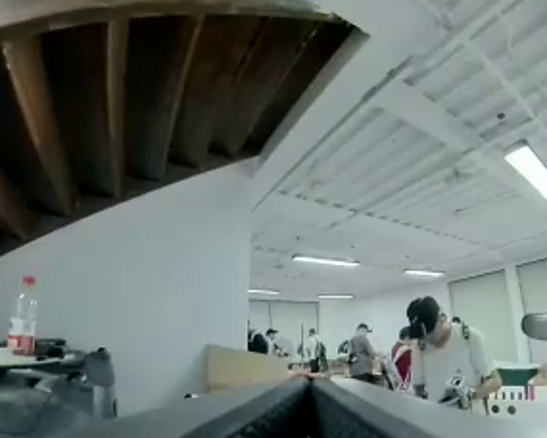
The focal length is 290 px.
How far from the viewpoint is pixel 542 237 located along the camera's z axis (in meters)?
3.398

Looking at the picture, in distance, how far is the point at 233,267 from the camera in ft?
6.354

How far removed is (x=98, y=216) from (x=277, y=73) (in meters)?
1.254

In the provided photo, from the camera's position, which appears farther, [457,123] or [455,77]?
[457,123]

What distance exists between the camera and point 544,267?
384.0 cm

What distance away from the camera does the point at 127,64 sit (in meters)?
0.989

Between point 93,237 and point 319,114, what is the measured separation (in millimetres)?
1458

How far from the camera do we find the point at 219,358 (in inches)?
64.37

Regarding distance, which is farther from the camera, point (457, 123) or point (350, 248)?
point (350, 248)

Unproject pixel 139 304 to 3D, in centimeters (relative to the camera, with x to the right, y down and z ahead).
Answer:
(-77.5, 47.9, 155.6)

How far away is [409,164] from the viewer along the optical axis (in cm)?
239.2

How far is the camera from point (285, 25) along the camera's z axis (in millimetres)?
1122

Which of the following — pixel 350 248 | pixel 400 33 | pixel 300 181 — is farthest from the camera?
pixel 350 248

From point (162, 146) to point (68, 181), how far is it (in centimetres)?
50.2

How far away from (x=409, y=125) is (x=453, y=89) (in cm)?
41.9

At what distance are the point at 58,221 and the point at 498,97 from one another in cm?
284.4

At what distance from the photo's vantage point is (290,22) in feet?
3.612

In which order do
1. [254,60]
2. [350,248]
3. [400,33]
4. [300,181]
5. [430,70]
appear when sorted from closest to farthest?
[400,33]
[254,60]
[430,70]
[300,181]
[350,248]

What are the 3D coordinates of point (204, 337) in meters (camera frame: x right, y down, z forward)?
(-0.438, 0.727, 1.700)

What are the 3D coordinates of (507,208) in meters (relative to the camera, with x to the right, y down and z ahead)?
(2.945, -0.171, 2.981)

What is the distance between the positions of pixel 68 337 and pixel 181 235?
0.872 metres

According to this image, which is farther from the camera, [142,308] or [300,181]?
[300,181]

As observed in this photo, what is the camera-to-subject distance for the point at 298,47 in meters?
1.215
